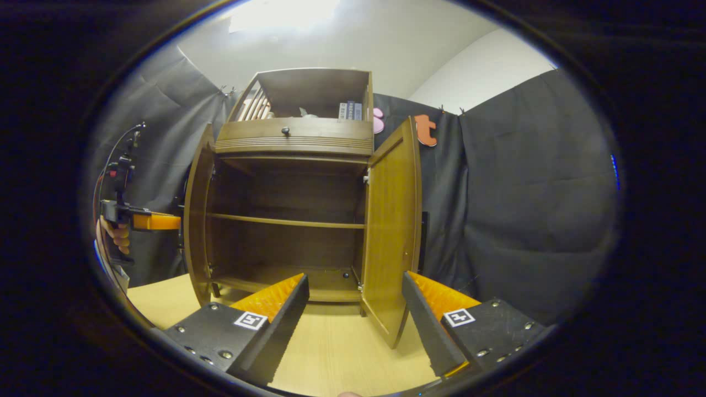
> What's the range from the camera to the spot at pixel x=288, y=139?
0.50m
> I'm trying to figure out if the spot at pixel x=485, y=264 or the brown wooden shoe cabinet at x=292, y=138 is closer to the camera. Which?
the brown wooden shoe cabinet at x=292, y=138
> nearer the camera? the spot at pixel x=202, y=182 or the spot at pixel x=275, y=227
the spot at pixel x=202, y=182
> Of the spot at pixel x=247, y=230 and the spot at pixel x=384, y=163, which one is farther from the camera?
the spot at pixel x=247, y=230
